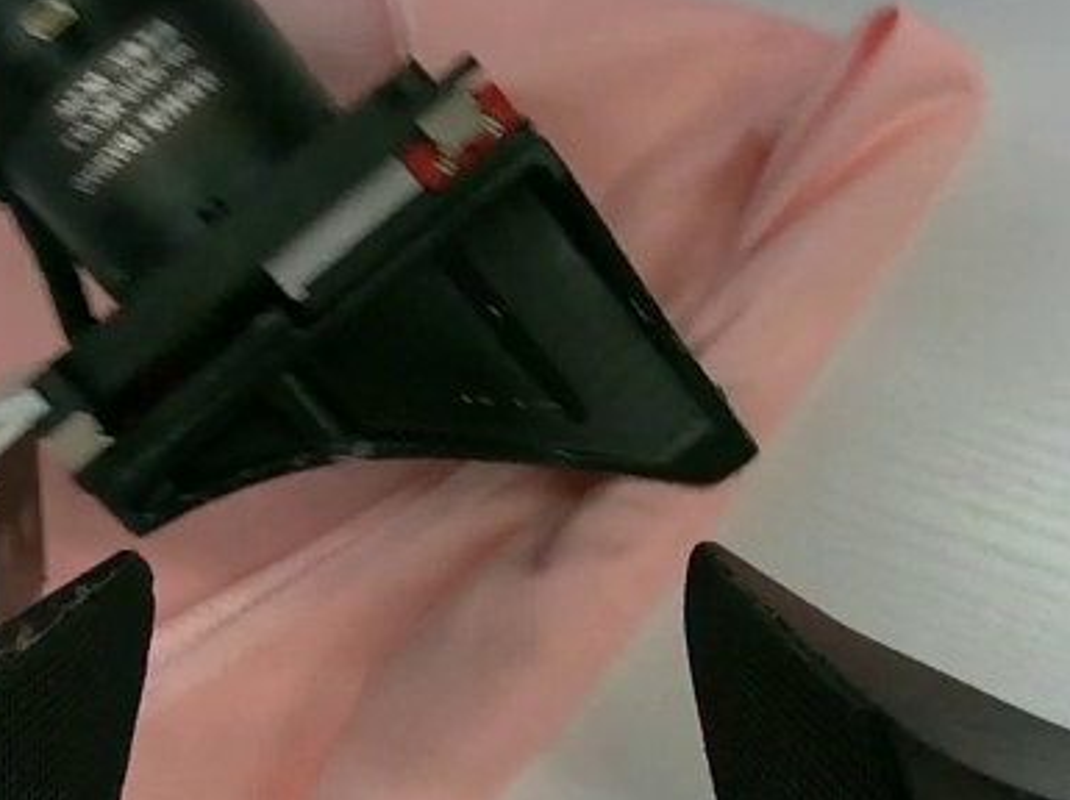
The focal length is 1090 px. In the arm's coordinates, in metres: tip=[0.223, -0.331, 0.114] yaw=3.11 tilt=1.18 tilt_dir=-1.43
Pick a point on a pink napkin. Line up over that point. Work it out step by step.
Pink napkin: pixel (384, 634)
Where the gripper would land: (592, 627)
Gap right in the picture ≈ -0.051 m
Gap up in the picture ≈ 0.000 m
Picture right, in the arm's axes = (cos(yaw), sin(yaw)) = (cos(3.11), sin(3.11)) = (-1.000, 0.032)
Picture up, in the arm's axes = (-sin(yaw), cos(yaw)) = (-0.032, -1.000)
Move = gap right × picture right + gap up × picture up = -0.051 × (-1.000, 0.032) + 0.000 × (-0.032, -1.000) = (0.051, -0.002) m
New position = tip + move = (0.223, -0.331) + (0.051, -0.002) = (0.274, -0.333) m
Distance to move = √(0.051² + (-0.002)²) = 0.051 m
Lined up before the move (within 0.02 m)? 0.051 ≥ 0.02, so no
